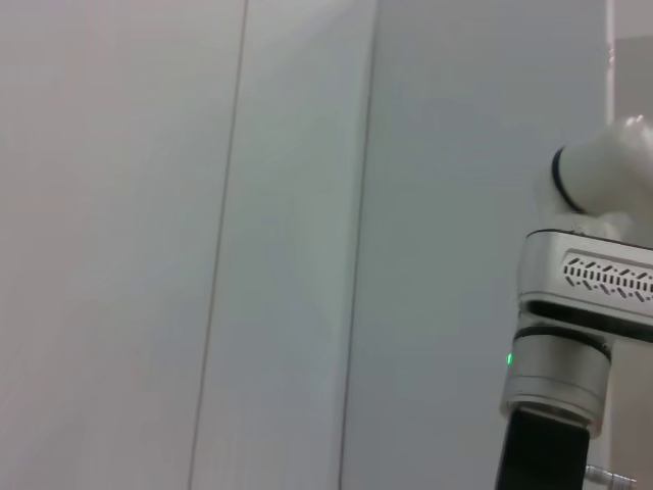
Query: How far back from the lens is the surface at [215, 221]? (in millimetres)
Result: 712 mm
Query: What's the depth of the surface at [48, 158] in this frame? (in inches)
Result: 20.0 in
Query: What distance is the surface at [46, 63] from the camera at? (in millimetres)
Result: 511 mm
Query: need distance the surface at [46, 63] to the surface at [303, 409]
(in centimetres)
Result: 57.8 cm
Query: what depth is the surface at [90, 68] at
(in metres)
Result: 0.551 m
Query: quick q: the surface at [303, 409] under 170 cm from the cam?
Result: yep
